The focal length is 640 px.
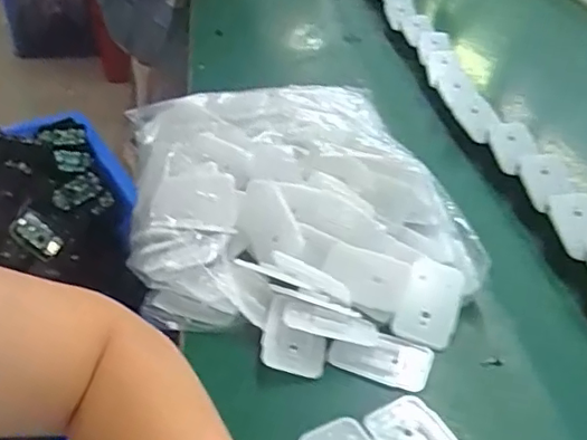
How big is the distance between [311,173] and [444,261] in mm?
139

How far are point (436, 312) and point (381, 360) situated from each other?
0.188 ft

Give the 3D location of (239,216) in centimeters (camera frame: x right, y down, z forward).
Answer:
(-4.6, -0.3, 54.3)

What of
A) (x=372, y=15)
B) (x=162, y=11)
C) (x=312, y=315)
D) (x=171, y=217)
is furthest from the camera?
(x=162, y=11)

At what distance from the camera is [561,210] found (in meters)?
0.540

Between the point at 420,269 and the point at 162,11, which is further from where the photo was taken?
the point at 162,11

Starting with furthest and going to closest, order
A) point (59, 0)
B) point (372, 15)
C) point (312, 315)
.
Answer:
point (59, 0)
point (372, 15)
point (312, 315)

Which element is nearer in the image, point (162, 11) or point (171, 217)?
point (171, 217)

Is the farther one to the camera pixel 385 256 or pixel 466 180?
pixel 466 180

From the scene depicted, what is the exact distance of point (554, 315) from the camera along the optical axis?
0.496 meters

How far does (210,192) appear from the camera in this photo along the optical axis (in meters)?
0.528

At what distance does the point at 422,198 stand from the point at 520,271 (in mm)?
103

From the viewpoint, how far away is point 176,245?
505 mm

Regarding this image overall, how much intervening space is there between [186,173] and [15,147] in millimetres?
402

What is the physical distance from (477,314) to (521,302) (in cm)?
4.5

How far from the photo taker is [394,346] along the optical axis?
46.1cm

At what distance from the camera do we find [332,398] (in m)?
0.431

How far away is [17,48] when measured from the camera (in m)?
2.222

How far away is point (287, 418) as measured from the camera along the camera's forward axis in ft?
1.391

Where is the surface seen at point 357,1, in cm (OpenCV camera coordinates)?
(10.6, -36.3, 106.9)

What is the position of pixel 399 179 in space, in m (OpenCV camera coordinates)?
(0.089, -0.034, 0.539)

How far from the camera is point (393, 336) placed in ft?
1.527

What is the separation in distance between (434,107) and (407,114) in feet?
0.105
